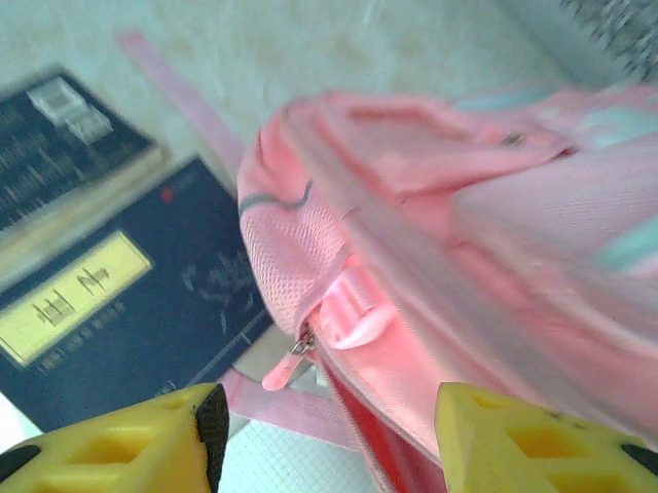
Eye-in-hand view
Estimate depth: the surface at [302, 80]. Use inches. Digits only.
16
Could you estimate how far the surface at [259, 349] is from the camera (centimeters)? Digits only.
29
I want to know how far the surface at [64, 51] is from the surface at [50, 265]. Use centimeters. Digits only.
23
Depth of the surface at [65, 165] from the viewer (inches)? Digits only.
12
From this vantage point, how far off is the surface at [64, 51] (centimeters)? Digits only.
36
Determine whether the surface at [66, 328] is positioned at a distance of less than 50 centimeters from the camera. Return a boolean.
True
